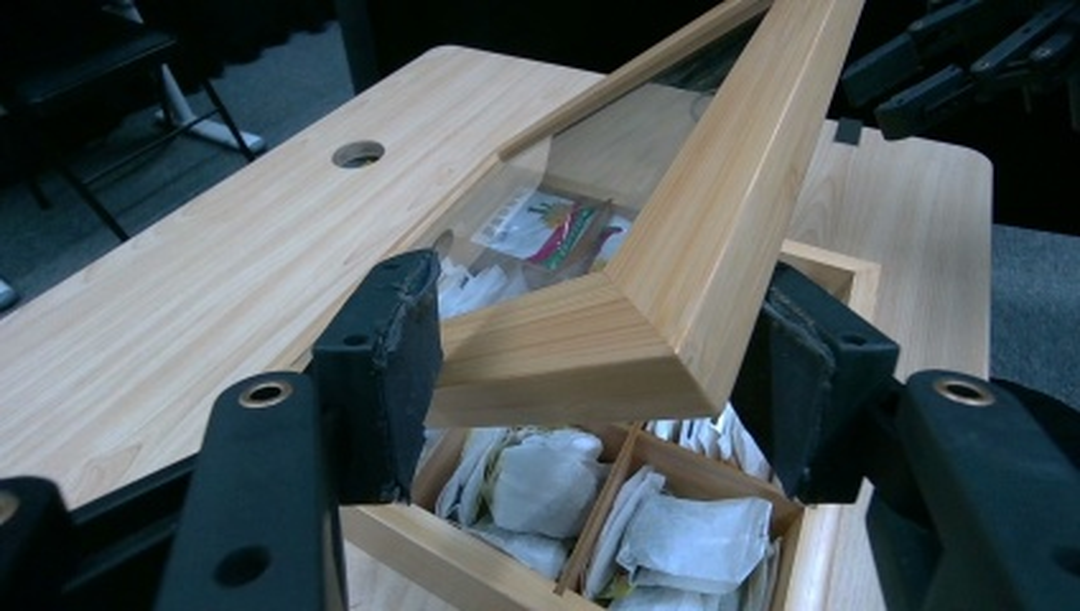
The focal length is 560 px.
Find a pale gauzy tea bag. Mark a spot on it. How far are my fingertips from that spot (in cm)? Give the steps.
Where the fingertips would meet: at (564, 281), depth ~ 10.8 cm
Pale gauzy tea bag: at (696, 540), depth ~ 20.6 cm
Forward = object depth - fingertip depth = 20.6 - 10.8 = 9.8 cm
Right of the fingertips ~ 5.4 cm
Down from the fingertips ~ 9.3 cm
Distance = sqrt(forward**2 + right**2 + down**2) = sqrt(9.8**2 + 5.4**2 + 9.3**2) = 14.5 cm
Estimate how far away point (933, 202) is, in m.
0.44
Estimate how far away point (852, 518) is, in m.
0.27
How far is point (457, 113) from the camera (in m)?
0.57
